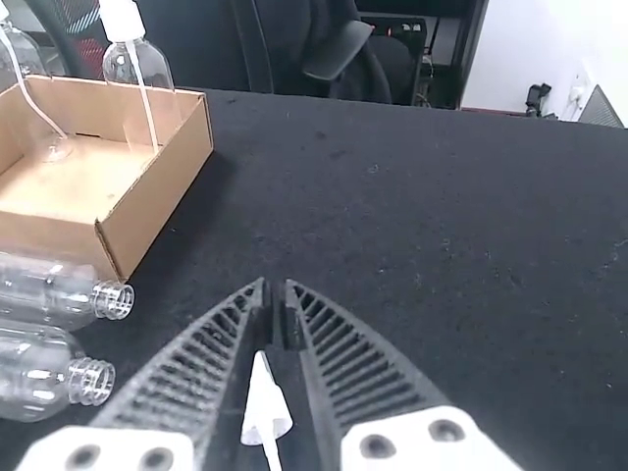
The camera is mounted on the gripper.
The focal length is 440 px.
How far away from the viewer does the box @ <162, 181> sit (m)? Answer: Roughly 0.269 m.
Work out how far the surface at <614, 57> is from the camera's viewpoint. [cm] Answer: Maybe 109.2 cm.
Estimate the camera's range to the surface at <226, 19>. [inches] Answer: Roughly 21.6 in from the viewpoint.
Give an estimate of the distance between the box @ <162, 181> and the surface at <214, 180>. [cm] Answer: 5.5 cm or so.
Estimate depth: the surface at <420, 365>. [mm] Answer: I'd say 215 mm.
